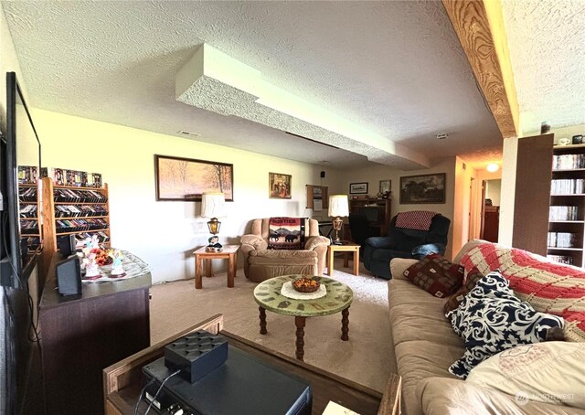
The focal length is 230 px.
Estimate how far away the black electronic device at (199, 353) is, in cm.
70.3
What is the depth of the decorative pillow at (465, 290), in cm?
153.2
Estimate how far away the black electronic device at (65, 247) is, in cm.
175.7
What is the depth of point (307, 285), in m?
1.894
